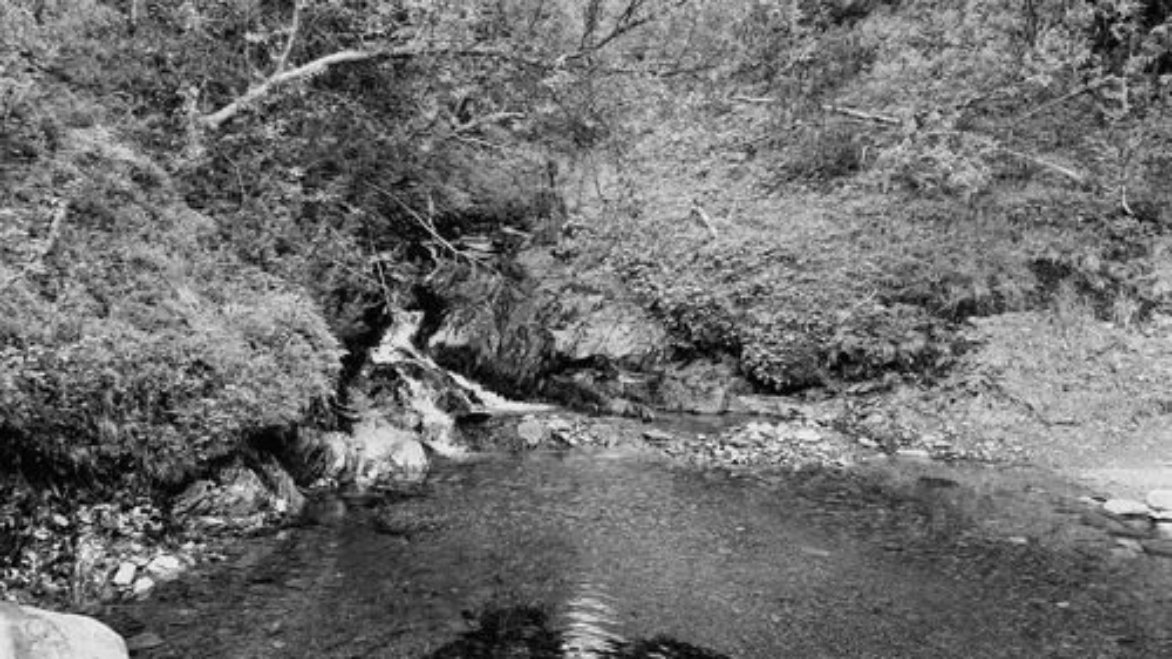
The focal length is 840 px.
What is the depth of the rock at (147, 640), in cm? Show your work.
Endpoints: (128, 648), (162, 638)
Real size ~ 23.6 cm
Size in pixels = sqrt((162 - 128)**2 + (648 - 638)**2) = 35 px
Distance = focal length * real size / size in pixels = 840 * 23.6 / 35 = 566.4 cm
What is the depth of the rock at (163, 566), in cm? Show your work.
Endpoints: (146, 567), (186, 567)
Real size ~ 31.8 cm
Size in pixels = 186 - 146 = 40 px
Distance = focal length * real size / size in pixels = 840 * 31.8 / 40 = 667.8 cm
